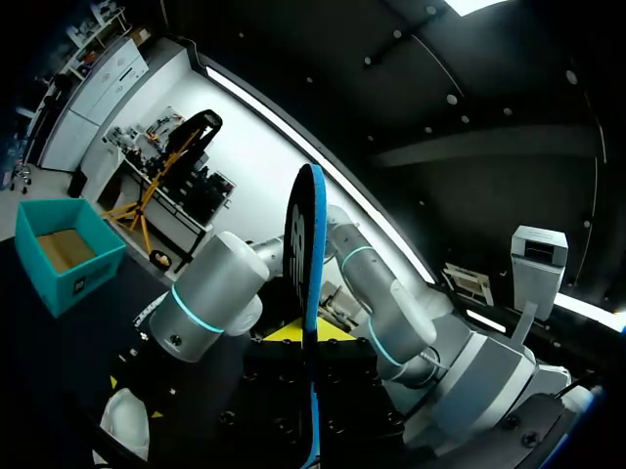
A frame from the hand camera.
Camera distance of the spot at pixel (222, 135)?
The spot at pixel (222, 135) appears at a camera distance of 263 centimetres.
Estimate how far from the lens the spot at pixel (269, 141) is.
Measured from the camera, the spot at pixel (269, 141) is 291 centimetres away.
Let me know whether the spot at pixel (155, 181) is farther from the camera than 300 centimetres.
no
